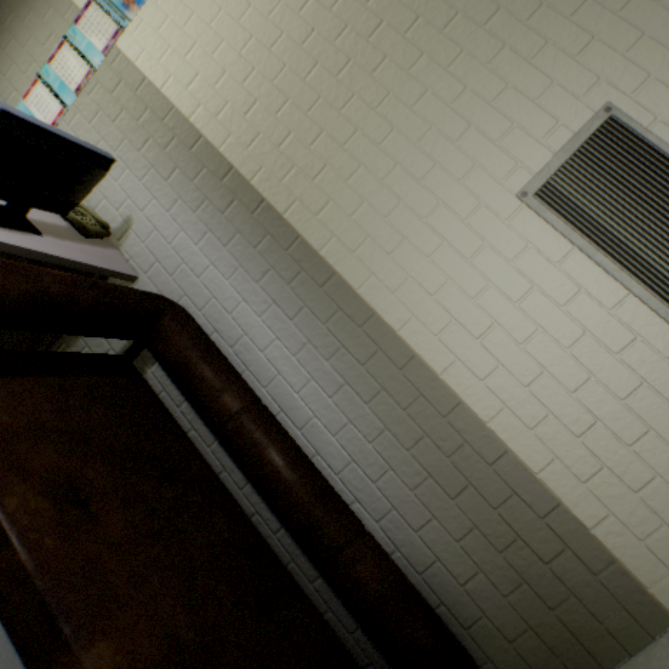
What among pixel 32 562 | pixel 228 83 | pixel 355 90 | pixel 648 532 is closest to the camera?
pixel 32 562

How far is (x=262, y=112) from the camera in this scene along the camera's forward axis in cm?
218

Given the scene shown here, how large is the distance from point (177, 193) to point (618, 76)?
1.94m

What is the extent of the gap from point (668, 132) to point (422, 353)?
1.16m

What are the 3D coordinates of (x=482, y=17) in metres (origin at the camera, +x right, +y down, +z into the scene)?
(0.60, -1.27, 1.84)

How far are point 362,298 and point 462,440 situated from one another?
0.71 metres

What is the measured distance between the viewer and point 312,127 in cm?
208

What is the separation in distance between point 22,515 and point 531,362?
172 cm

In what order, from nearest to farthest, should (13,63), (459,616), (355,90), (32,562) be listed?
1. (32,562)
2. (459,616)
3. (355,90)
4. (13,63)

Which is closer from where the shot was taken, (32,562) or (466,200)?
(32,562)

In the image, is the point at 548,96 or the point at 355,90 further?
the point at 355,90

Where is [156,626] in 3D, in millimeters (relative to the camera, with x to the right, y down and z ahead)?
(-526, 872, 1366)

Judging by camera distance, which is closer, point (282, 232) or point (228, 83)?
point (282, 232)

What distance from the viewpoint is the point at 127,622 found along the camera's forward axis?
1316 mm

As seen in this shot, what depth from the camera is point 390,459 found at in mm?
1835

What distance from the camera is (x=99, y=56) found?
256cm

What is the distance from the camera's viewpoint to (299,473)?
6.08ft

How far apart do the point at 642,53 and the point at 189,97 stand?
1963mm

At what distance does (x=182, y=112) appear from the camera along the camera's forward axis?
2342mm

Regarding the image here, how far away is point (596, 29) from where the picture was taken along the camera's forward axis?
5.53ft

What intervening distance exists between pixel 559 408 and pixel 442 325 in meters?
0.53

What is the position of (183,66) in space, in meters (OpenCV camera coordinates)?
(-0.75, -1.34, 2.36)

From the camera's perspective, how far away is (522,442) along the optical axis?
1.66m
